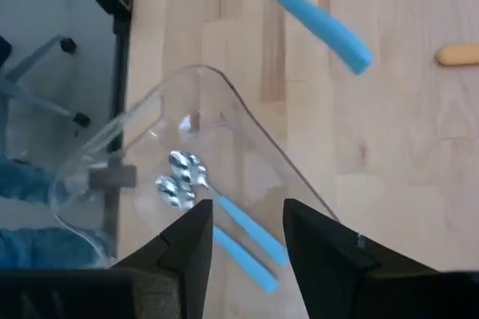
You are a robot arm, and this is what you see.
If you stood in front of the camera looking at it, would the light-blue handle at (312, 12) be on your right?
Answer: no
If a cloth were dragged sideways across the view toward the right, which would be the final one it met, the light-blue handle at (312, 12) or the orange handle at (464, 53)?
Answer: the orange handle
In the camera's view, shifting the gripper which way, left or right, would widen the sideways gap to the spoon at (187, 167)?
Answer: right
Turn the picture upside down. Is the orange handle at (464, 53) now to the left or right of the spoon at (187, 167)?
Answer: left
